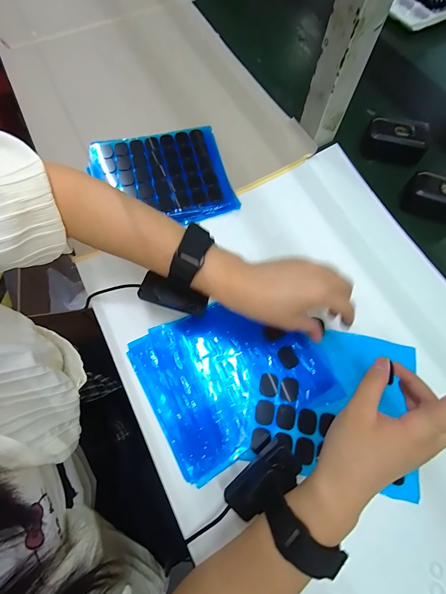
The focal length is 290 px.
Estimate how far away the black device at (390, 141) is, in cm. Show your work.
Opposite edges: (361, 140), (429, 140)
True span ≈ 10.1 cm
Apparent span = 429 - 361 = 68 px
Depth = focal length · true span / apparent span = 290 · 10.1 / 68 = 43.1 cm
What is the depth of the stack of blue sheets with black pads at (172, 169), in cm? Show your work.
Opposite edges: (87, 172), (220, 153)
True span ≈ 18.7 cm
Apparent span = √((220 - 87)² + (172 - 153)²) = 134 px
Depth = focal length · true span / apparent span = 290 · 18.7 / 134 = 40.5 cm
